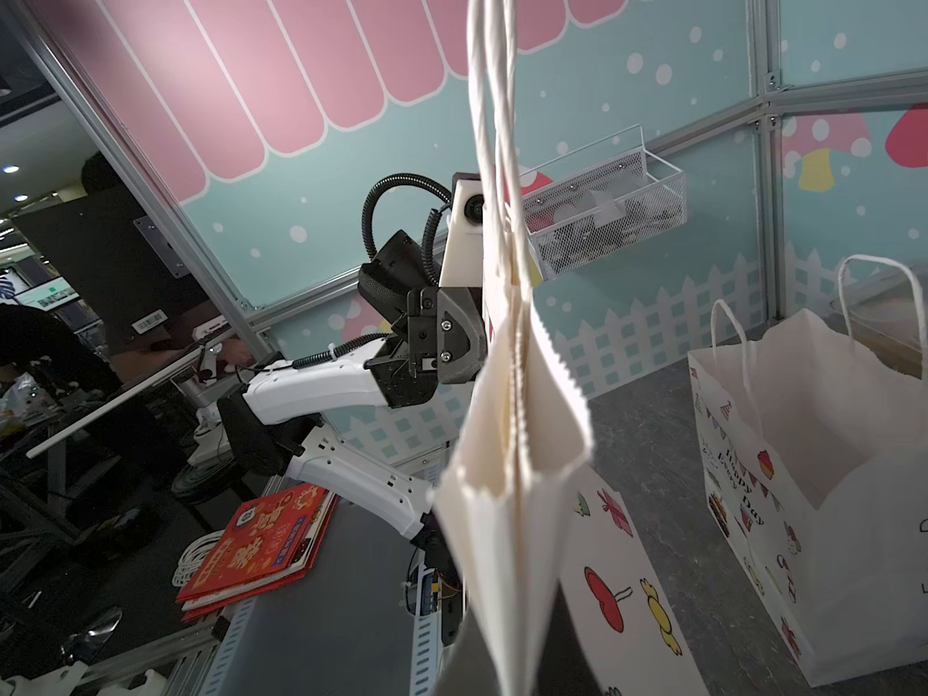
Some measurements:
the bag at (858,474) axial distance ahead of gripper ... 152 millimeters
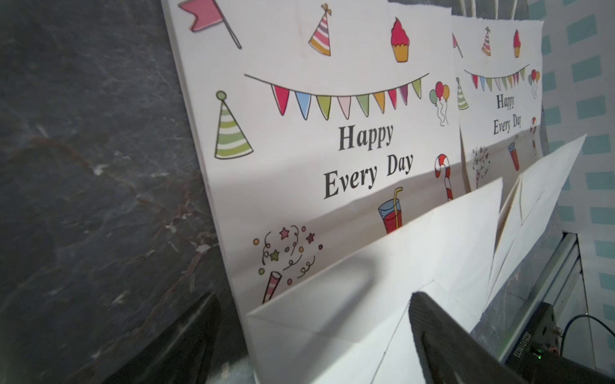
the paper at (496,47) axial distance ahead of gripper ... 205 millimeters
